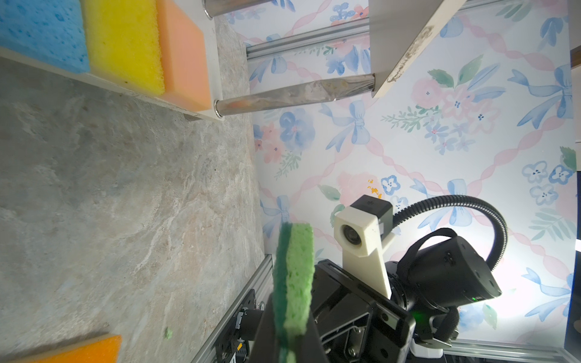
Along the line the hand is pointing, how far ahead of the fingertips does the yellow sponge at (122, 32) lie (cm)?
16.2
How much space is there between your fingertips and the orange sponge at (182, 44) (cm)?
28.7
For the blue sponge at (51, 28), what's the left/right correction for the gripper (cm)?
15.9 to the left
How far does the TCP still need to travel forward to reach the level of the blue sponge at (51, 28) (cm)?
11.1
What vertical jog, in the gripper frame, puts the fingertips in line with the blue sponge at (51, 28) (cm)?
11.6 up
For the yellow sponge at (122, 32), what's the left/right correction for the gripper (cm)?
14.4 to the left
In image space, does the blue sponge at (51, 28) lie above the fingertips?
yes
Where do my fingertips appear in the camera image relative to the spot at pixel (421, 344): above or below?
above
